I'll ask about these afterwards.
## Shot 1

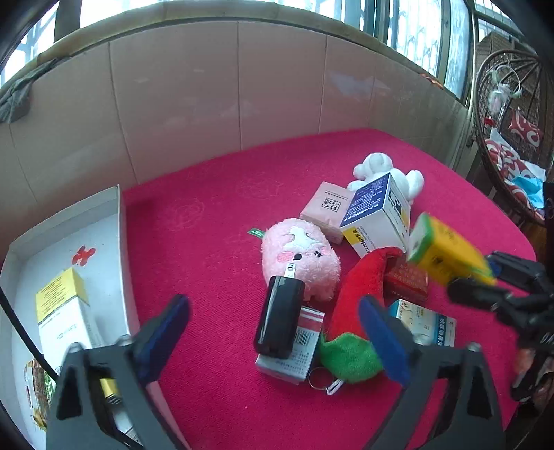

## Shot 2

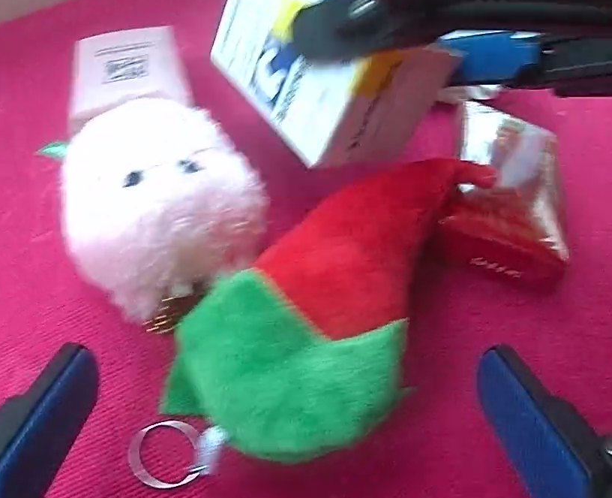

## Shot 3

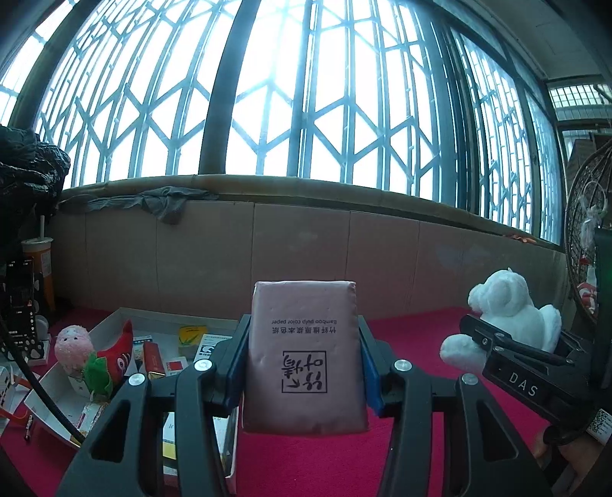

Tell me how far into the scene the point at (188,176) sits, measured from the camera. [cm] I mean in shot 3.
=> The depth is 41.4 centimeters.
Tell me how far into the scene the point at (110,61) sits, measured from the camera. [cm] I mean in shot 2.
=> Its depth is about 17.9 centimeters.
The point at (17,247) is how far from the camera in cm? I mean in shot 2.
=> The camera is 14.8 centimeters from the point at (17,247).
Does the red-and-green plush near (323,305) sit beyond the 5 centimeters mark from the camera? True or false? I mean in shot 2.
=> true
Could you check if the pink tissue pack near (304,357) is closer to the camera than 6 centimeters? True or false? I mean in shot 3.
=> false
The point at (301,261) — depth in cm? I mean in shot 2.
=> 11.3 centimeters or so.
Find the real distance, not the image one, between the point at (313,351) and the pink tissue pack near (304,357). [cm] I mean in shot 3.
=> Best guess: 0.4 centimeters.
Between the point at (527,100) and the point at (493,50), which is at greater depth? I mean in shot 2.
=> The point at (527,100), it's more distant.
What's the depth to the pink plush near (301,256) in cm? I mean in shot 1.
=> Roughly 15.6 centimeters.
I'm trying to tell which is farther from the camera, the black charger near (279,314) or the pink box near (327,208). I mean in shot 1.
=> The pink box is further.
